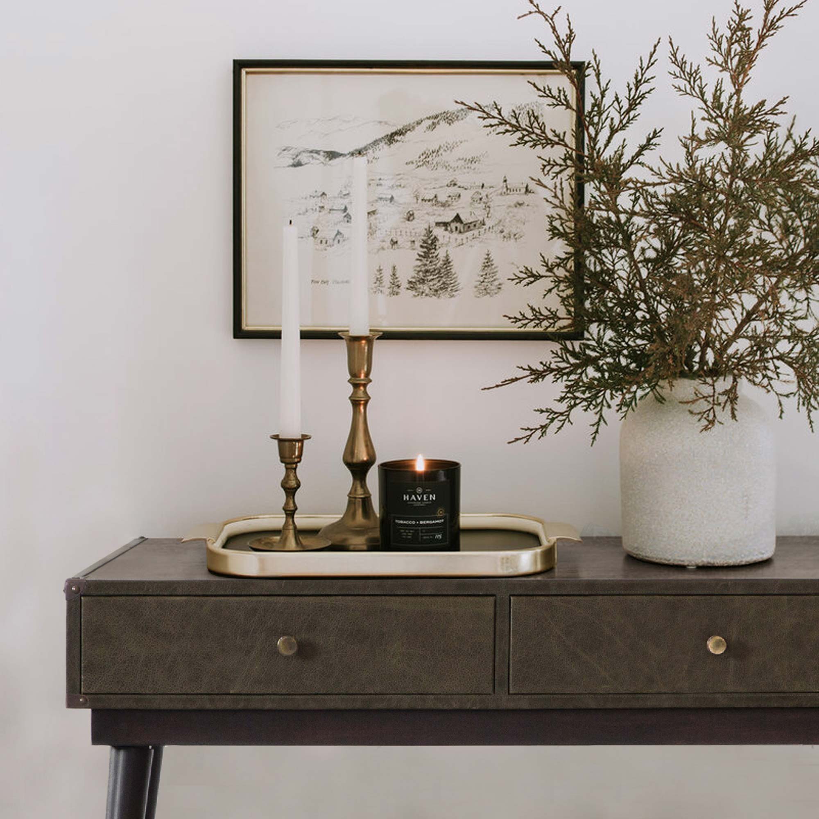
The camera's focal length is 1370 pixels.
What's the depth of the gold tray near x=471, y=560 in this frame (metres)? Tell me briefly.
Estimated at 1.3 metres.
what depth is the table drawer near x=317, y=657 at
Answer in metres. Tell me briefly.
Somewhere near 1.3 metres.
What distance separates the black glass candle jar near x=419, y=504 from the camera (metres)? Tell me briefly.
Roughly 1.3 metres from the viewpoint.
